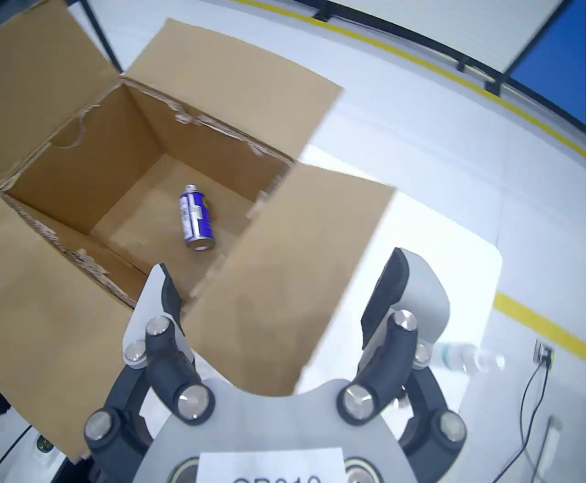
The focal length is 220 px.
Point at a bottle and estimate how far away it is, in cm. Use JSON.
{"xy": [462, 356], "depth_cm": 27.1}
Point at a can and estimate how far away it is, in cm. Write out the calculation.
Location: (197, 220)
Opposite edges: (188, 184), (201, 250)
Size in pixels = √((201 - 188)² + (250 - 184)²) = 67 px
Actual size ≈ 11.9 cm
Distance from the camera = focal length · actual size / size in pixels = 220 · 11.9 / 67 = 39.1 cm
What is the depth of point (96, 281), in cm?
21.3
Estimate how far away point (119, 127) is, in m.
0.345
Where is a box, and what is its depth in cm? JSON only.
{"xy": [69, 151], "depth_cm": 29.9}
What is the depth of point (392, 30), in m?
1.665
